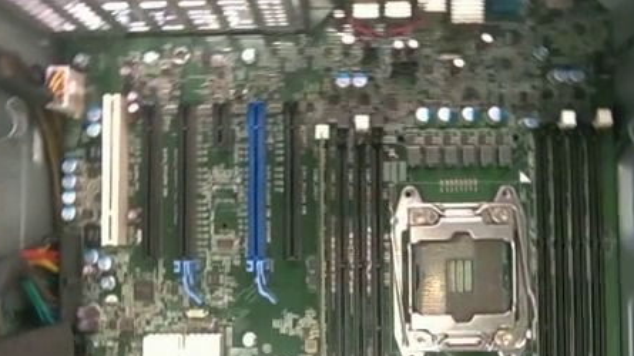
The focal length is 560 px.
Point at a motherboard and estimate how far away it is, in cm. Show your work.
Location: (331, 207)
Edges: (84, 257), (614, 240)
Apparent size = sqrt((614 - 84)**2 + (257 - 240)**2) = 530 px
True size ~ 30.3 cm
Depth = focal length * true size / apparent size = 560 * 30.3 / 530 = 32.0 cm
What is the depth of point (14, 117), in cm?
28.5
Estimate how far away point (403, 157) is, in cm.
32.5
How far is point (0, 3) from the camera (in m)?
0.279
